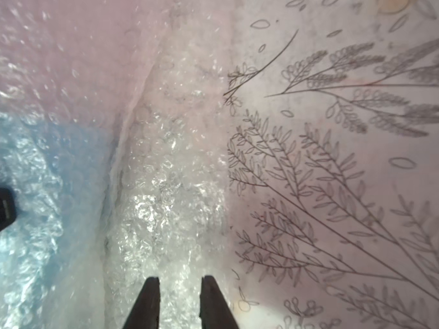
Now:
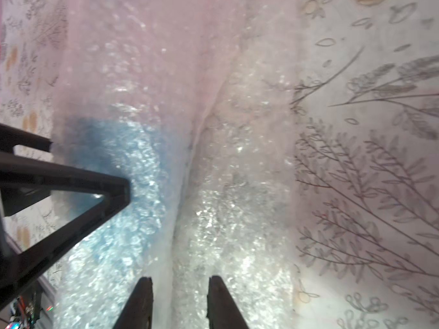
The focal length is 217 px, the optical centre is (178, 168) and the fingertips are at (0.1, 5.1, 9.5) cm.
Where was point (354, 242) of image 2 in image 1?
[291, 244]
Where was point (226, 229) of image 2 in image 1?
[162, 238]
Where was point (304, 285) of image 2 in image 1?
[244, 293]
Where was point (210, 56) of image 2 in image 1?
[136, 34]
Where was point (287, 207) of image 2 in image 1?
[223, 210]
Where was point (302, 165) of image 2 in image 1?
[239, 163]
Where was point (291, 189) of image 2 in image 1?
[226, 190]
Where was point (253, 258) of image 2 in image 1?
[191, 268]
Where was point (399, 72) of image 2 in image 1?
[331, 60]
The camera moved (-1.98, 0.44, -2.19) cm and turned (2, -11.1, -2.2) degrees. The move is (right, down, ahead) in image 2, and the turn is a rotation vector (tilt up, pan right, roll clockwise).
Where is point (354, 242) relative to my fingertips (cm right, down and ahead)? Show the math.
In image 1: (291, 244)
Lens distortion: small
With the camera's turn undone = (291, 244) rotated by (-2, 11.1, 2.2) degrees = (350, 269)
Shift in y = 269 - 242 = 27 px
Pixels from centre = 269 - 168 = 101 px
Depth = (focal length * move down - pixels from centre * move ahead) / shift = (217 * 0.44 - 101 * (-2.19)) / 27 = (95.48 - (-221.19)) / 27 = 316.67 / 27 = 11.7 cm
Right of the camera: about 9.5 cm
Down from the camera: about 3.8 cm
Offset = (right, down, depth) - fingertips = (9.5, 3.8, 11.7) - (0.1, 5.1, 9.5) = (9.4, -1.3, 2.2) cm
Between the fingers? no
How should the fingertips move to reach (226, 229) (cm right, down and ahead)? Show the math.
In image 1: (162, 238)
Lens distortion: small
With the camera's turn undone = (162, 238) rotated by (-2, 11.1, 2.2) degrees = (201, 247)
Shift in x = 201 - 226 = -25 px
Pixels from centre = 201 - 178 = 23 px
Depth = (focal length * move right - pixels from centre * move ahead) / shift = (217 * (-1.98) - 23 * (-2.19)) / (-25) = (-429.66 - (-50.37)) / (-25) = -379.29 / (-25) = 15.2 cm
Right of the camera: about 3.4 cm
Down from the camera: about 4.0 cm
Offset = (right, down, depth) - fingertips = (3.4, 4.0, 15.2) - (0.1, 5.1, 9.5) = (3.3, -1.1, 5.7) cm
Between the fingers? no
